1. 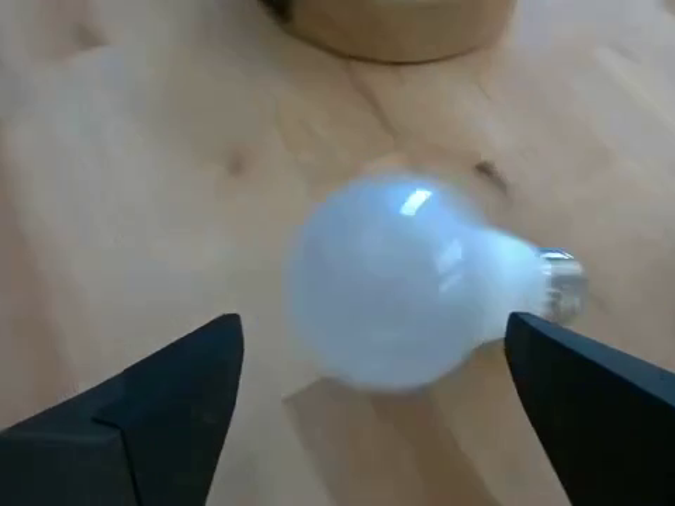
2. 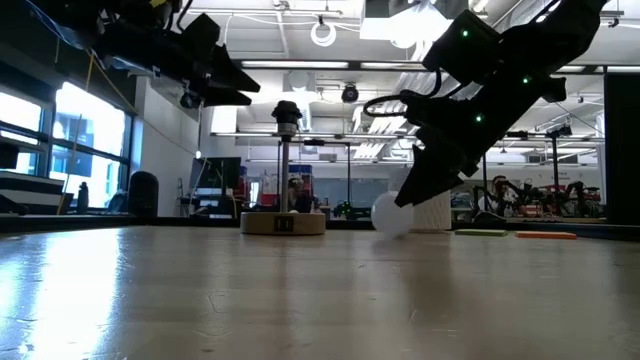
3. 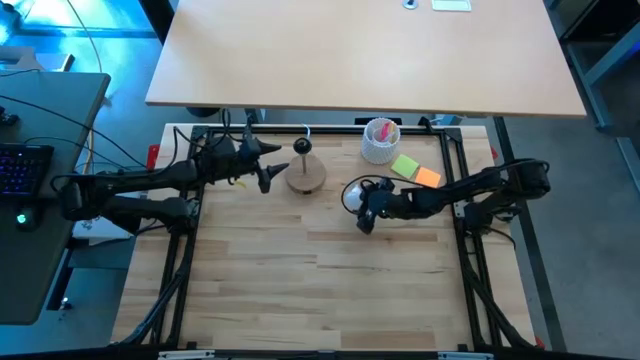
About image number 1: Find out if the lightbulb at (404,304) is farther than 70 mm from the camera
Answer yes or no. yes
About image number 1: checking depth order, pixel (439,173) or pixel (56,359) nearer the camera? pixel (56,359)
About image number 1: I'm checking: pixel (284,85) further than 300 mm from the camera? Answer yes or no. no
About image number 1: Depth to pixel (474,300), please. roughly 132 mm
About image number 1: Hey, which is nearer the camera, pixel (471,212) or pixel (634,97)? pixel (471,212)
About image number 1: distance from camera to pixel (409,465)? roughly 142 mm
